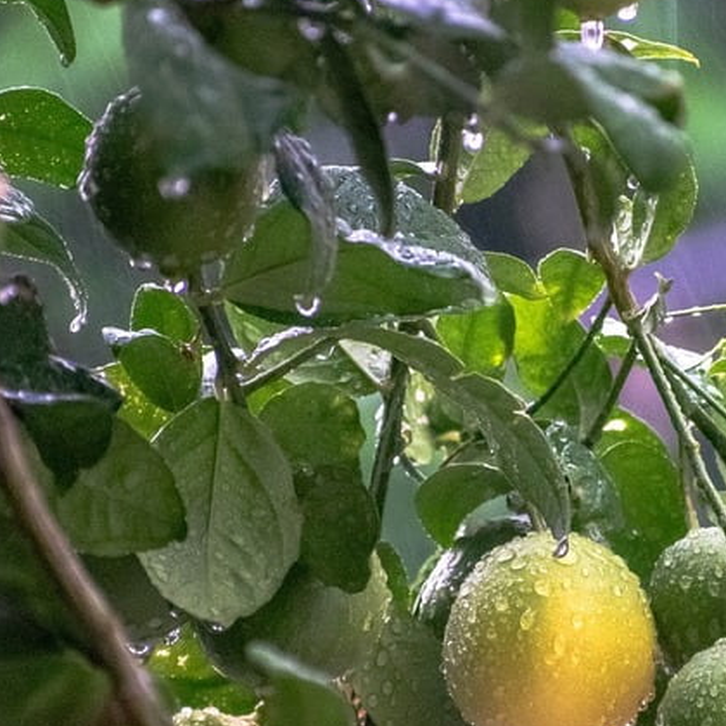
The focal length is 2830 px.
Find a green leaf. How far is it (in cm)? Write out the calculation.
Location: (353, 272)
Edge pixels: (225, 268), (488, 282)
Size in the image = √((488 - 225)² + (282 - 268)²) = 263 px
Actual size ≈ 7.0 cm
Distance = focal length × actual size / size in the image = 2830 × 7.0 / 263 = 75.3 cm
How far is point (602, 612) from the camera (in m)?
0.81
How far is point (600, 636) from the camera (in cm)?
80.3
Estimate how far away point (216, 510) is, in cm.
78.4
